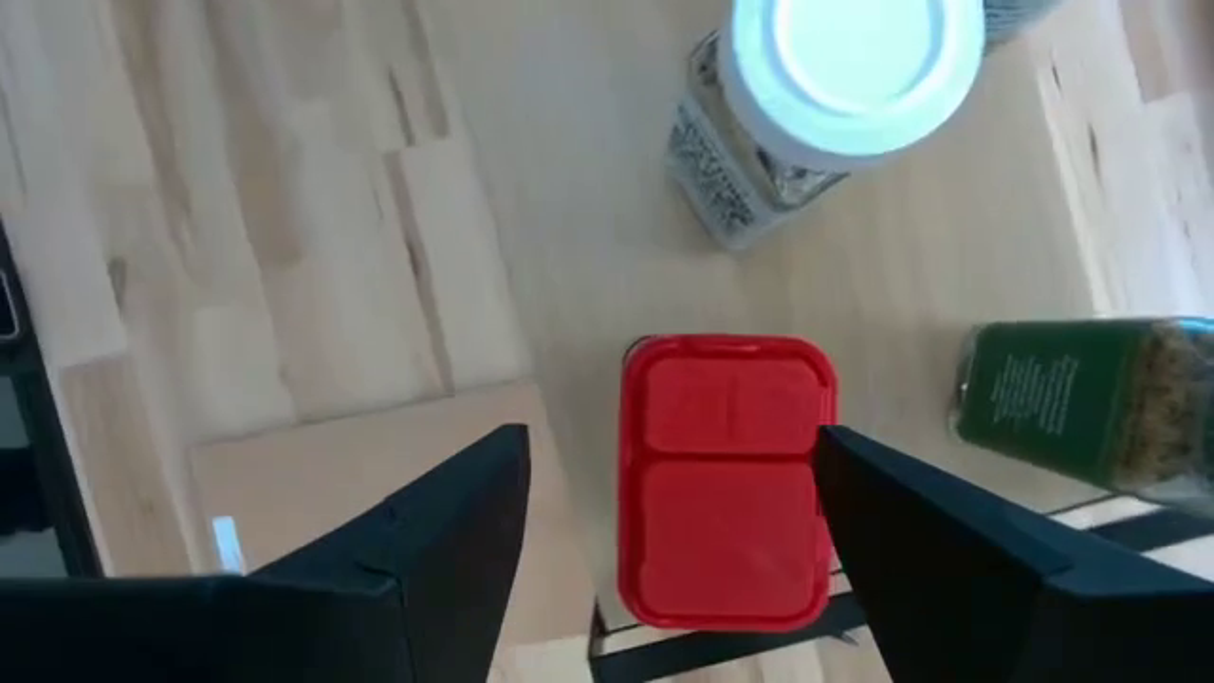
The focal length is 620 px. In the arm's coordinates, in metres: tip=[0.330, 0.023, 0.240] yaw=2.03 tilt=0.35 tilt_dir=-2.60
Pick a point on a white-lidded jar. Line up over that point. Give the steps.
White-lidded jar: pixel (831, 78)
Spot straight below the gripper: (670, 429)
Offset right in the picture ≈ 0.027 m
Offset up in the picture ≈ 0.066 m
Picture right, in the arm's axes = (cos(yaw), sin(yaw)) = (cos(2.03), sin(2.03)) = (-0.443, 0.896)
Picture up, in the arm's axes = (-sin(yaw), cos(yaw)) = (-0.896, -0.443)
Move = offset right × picture right + offset up × picture up = 0.027 × (-0.443, 0.896) + 0.066 × (-0.896, -0.443) = (-0.071, -0.005) m
New position = tip + move = (0.330, 0.023) + (-0.071, -0.005) = (0.259, 0.018) m
Length of the move = √((-0.071)² + (-0.005)²) = 0.071 m
Lined up to begin with (within 0.02 m)? 0.071 ≥ 0.02, so no
